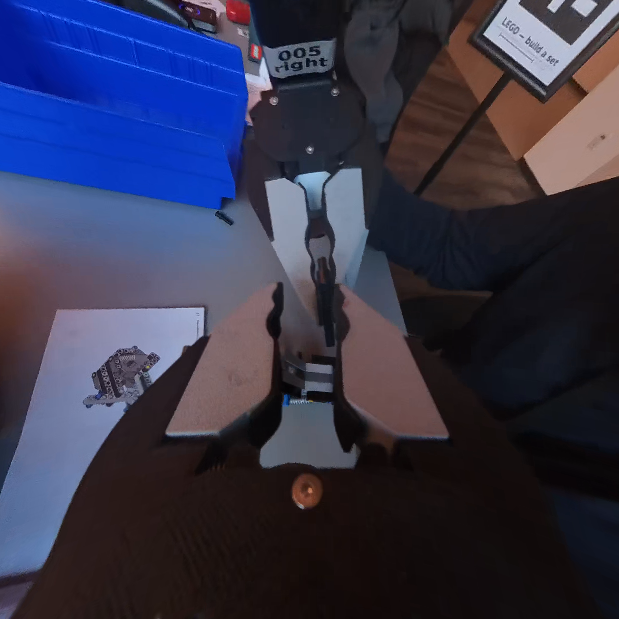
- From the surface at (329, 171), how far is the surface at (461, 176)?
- approx 2540 mm
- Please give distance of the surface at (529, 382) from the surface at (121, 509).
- Around 333 mm, point to point.
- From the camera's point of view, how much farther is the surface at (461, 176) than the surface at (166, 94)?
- By about 1771 mm.
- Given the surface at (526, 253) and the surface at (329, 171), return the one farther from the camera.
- The surface at (526, 253).
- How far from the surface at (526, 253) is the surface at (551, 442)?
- About 196 mm apart.
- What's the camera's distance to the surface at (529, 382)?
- Around 259 mm.
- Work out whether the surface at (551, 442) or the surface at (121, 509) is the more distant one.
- That would be the surface at (551, 442).
